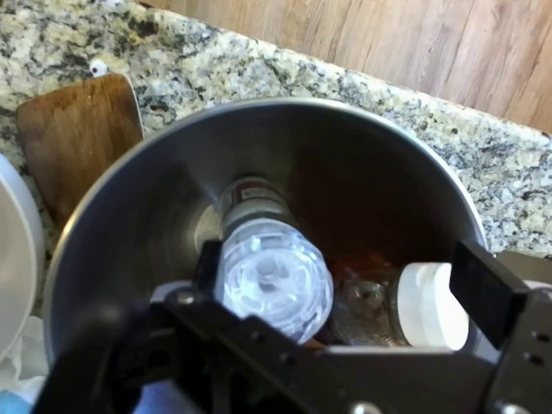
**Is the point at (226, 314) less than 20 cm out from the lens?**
Yes

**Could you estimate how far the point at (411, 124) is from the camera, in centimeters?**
30.4 cm

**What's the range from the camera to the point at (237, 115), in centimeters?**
16.7 cm

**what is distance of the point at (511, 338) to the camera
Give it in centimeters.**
9.4 cm

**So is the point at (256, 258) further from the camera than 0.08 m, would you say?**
Yes

